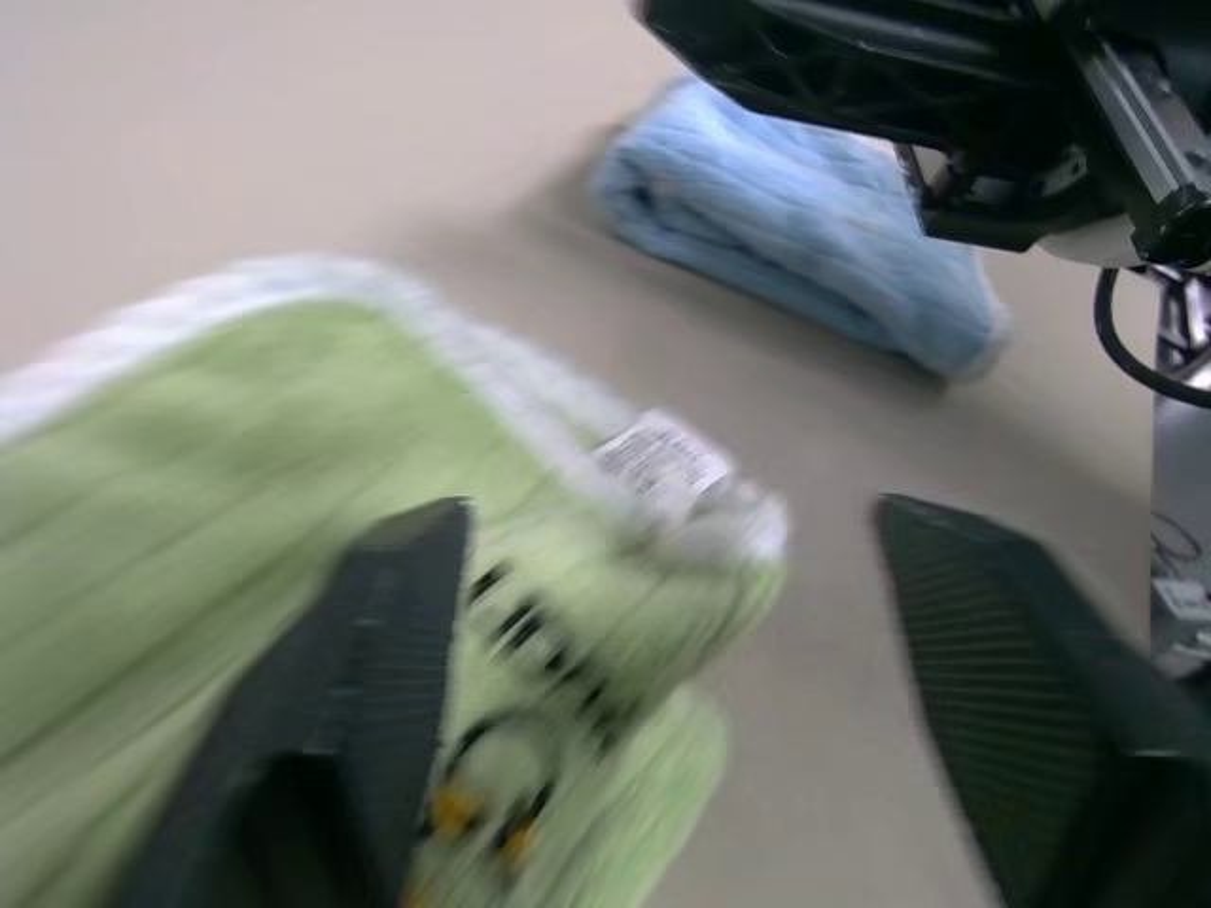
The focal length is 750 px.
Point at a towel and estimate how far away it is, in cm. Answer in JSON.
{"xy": [791, 212], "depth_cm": 28.2}
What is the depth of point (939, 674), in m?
0.086
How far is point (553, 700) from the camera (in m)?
0.111
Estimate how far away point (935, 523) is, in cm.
9.0
